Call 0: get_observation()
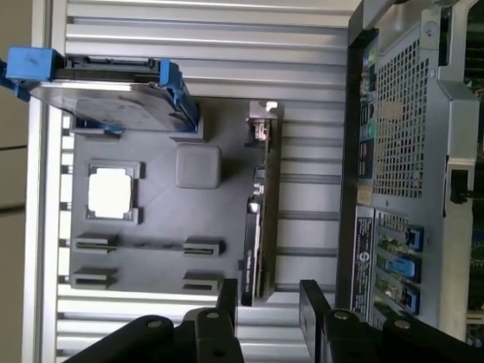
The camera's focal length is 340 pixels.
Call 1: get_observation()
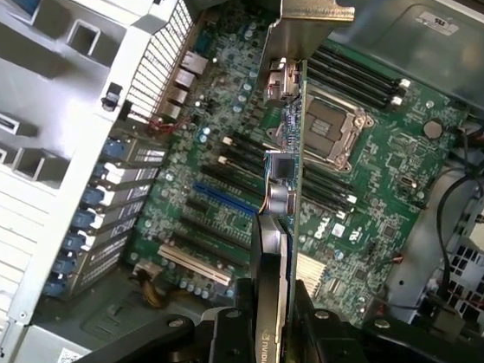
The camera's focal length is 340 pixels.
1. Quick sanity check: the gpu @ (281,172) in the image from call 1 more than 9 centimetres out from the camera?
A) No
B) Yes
B
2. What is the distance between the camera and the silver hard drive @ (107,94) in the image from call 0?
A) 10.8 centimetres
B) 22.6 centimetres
B
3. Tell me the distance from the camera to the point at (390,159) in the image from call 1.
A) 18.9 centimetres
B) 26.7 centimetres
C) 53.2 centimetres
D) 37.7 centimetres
D
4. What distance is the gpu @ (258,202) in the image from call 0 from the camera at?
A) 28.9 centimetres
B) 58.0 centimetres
A
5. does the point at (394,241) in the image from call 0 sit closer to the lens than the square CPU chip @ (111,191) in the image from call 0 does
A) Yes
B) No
A
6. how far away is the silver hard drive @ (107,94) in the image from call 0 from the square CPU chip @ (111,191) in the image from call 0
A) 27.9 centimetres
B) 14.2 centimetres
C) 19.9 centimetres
B
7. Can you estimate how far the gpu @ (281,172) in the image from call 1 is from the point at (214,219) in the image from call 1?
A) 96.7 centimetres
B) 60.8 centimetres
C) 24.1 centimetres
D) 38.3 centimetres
C
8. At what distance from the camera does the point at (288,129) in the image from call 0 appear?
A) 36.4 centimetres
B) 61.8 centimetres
A
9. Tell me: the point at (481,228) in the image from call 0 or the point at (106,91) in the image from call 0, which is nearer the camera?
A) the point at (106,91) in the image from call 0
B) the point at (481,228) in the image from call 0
A
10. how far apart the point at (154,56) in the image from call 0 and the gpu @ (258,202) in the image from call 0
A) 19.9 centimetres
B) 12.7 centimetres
A
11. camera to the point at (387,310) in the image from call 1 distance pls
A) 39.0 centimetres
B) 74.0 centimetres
A
